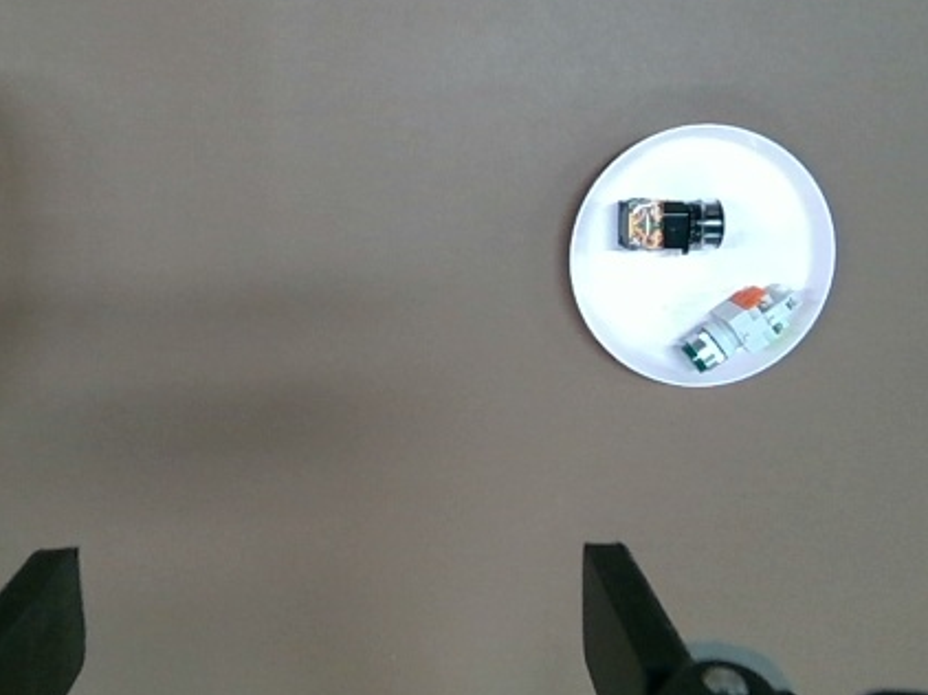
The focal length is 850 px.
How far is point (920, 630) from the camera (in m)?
0.637
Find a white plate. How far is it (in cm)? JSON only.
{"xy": [638, 298], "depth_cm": 60.9}
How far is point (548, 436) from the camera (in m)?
0.628
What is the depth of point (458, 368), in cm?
62.3
